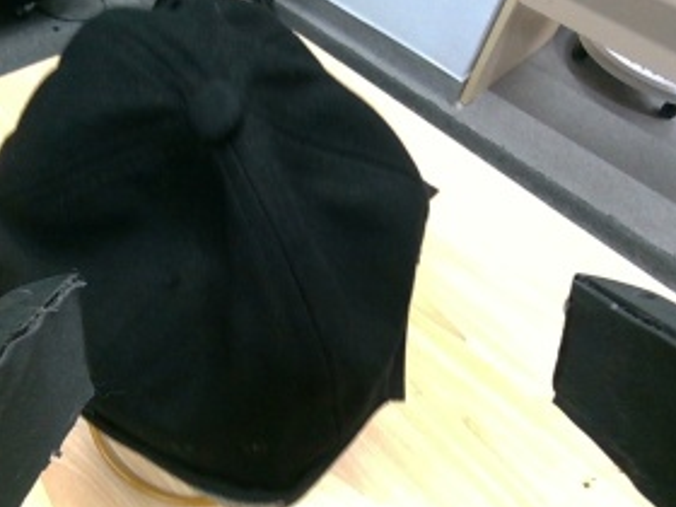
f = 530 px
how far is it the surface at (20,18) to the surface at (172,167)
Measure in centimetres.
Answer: 175.8
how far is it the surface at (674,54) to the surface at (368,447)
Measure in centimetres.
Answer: 127.3
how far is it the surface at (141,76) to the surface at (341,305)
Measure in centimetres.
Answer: 9.0
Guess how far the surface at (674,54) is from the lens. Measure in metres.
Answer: 1.243
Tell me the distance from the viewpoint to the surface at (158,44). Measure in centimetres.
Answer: 15.0
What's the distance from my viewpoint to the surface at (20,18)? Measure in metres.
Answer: 1.492
